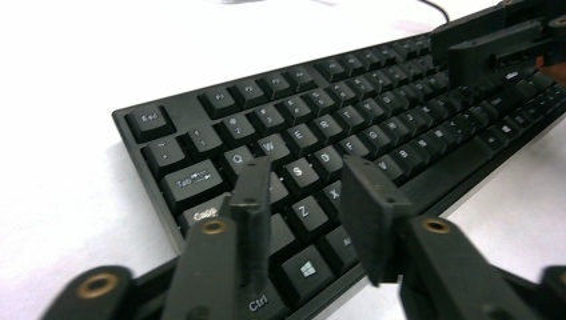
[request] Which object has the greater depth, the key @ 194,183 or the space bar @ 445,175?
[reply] the space bar
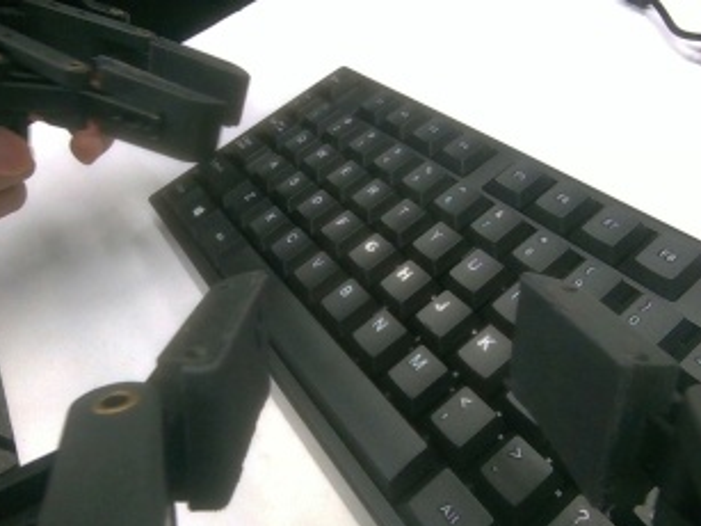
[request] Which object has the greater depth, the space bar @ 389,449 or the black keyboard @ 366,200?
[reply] the black keyboard
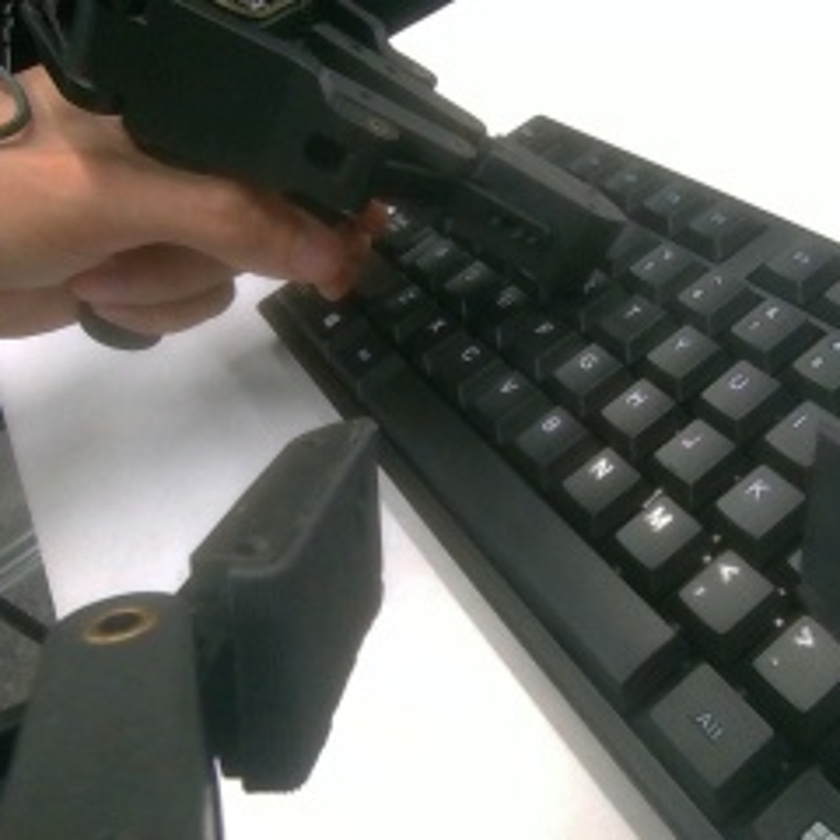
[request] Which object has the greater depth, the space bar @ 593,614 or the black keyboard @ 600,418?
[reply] the black keyboard
